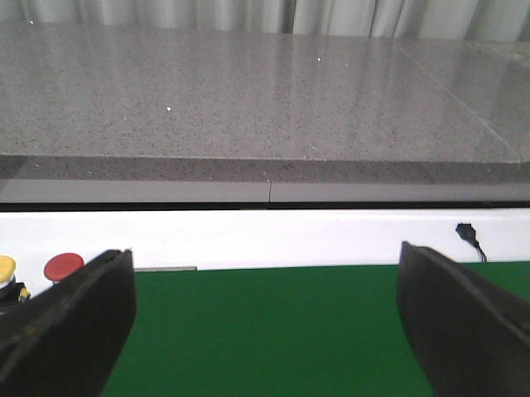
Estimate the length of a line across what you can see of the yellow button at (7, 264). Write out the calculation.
True size: about 2.6 cm
Endpoints: (7, 256), (7, 280)
Size in pixels = 280 - 256 = 24 px
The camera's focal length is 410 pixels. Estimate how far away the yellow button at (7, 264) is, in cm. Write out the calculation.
Distance = focal length * true size / size in pixels = 410 * 2.6 / 24 = 44.4 cm
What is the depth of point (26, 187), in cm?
58.6
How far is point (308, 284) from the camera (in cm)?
42.8
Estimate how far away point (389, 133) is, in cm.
66.0
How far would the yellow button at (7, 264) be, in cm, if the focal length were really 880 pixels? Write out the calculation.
Distance = focal length * true size / size in pixels = 880 * 2.6 / 24 = 95.3 cm
